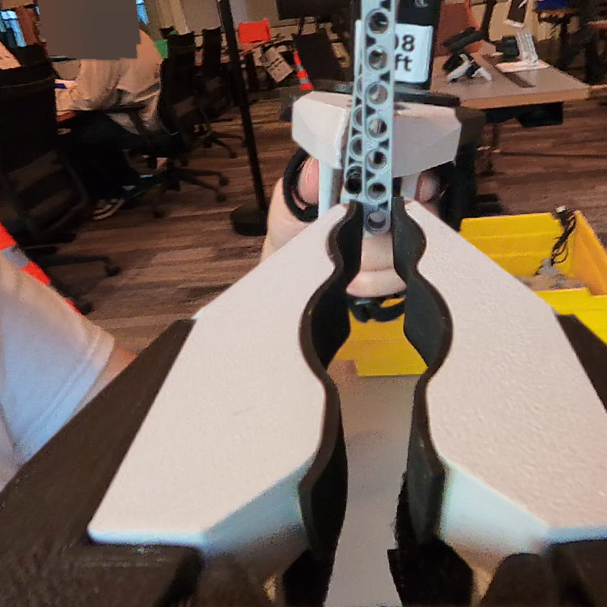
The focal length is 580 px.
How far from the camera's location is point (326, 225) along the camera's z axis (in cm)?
12.0

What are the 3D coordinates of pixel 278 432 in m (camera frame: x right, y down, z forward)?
(-0.002, 0.016, 0.078)

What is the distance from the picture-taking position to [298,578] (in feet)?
1.435

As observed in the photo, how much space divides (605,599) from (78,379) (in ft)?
1.434

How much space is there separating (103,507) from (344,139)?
12.5 cm

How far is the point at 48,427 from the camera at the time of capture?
0.443 metres

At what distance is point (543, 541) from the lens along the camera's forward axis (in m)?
0.063

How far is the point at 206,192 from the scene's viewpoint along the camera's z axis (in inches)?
157.74

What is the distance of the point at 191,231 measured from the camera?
3367 millimetres

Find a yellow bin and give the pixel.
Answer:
(587, 273)

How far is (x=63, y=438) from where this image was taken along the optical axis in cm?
8.2

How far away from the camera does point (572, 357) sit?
8.3cm

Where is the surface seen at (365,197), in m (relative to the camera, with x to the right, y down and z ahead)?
(0.016, -0.027, 0.139)
